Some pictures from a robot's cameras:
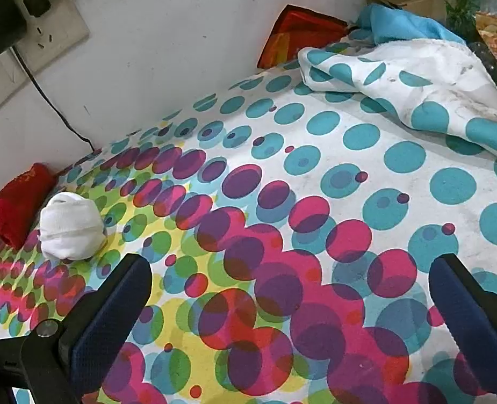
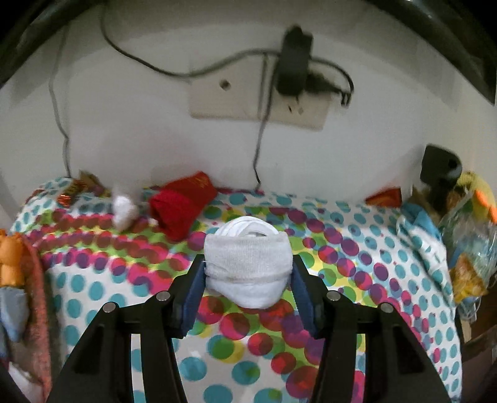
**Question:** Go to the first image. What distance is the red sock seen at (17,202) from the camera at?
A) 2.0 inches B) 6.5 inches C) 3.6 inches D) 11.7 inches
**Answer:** D

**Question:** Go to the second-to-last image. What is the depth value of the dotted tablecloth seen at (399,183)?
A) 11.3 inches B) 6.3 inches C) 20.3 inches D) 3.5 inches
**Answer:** B

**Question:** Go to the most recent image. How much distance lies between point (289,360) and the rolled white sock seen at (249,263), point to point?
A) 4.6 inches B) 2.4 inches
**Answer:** A

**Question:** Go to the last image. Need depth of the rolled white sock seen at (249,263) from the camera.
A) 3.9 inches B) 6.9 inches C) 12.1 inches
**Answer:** A

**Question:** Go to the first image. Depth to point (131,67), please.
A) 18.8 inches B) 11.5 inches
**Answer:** B

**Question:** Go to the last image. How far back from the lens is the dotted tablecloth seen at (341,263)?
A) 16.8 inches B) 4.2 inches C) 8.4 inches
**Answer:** C

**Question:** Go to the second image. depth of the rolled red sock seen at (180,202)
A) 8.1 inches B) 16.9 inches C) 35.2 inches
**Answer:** A

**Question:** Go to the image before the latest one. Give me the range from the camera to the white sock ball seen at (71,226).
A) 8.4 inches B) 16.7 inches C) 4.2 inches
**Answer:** A

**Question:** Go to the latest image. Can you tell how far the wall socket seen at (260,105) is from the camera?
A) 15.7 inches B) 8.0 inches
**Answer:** B

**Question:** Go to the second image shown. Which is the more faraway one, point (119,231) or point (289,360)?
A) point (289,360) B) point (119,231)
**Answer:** B

